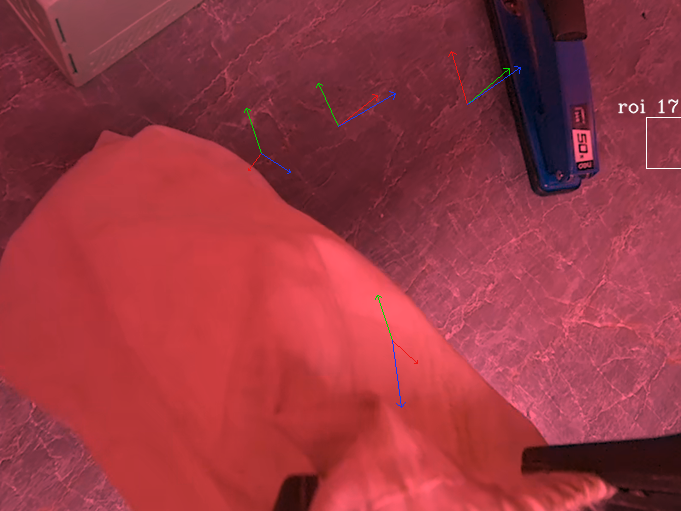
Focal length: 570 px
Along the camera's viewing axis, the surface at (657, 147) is 43 cm out.
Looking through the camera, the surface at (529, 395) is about 38 cm away.
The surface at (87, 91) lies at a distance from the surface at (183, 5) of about 7 cm.
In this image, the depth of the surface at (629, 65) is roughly 44 cm.
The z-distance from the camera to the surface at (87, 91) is 32 cm.
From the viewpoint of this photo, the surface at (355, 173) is 37 cm away.
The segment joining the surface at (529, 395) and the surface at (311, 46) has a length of 25 cm.
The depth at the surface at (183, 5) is 33 cm.
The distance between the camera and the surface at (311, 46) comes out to 37 cm.
